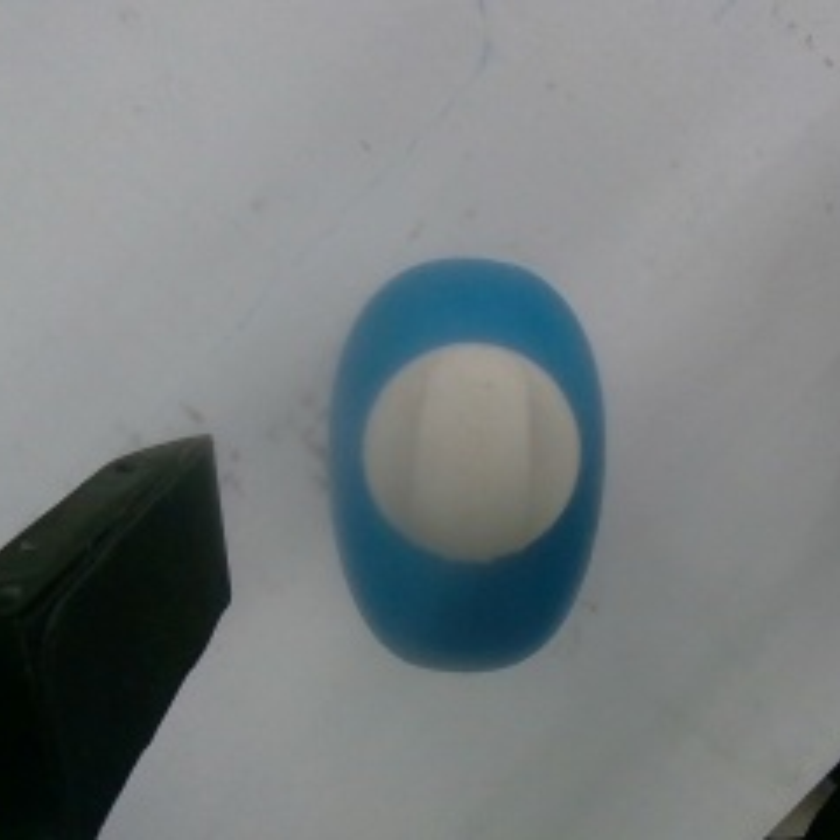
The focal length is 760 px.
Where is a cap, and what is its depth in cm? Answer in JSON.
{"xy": [477, 442], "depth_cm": 10.5}
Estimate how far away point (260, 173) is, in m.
0.296
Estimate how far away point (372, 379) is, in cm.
12.6
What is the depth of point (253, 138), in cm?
29.5
